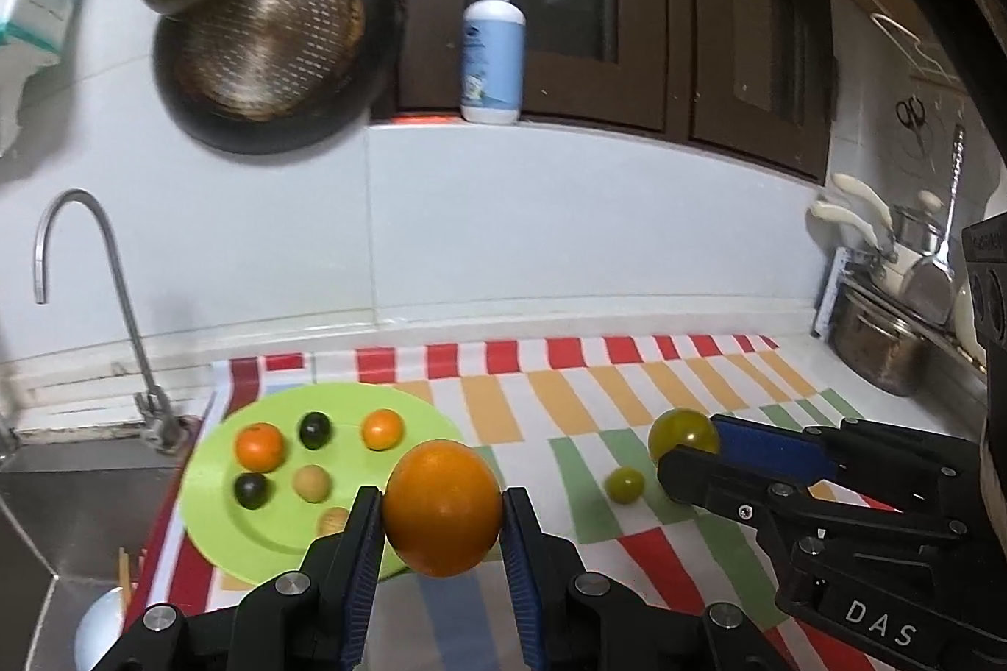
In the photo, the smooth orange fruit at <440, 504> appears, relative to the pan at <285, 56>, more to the right.
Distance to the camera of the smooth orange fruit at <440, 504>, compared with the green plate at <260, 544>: closer.
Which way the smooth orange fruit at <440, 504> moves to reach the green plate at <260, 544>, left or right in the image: left.
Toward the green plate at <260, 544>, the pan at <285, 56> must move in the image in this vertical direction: down.
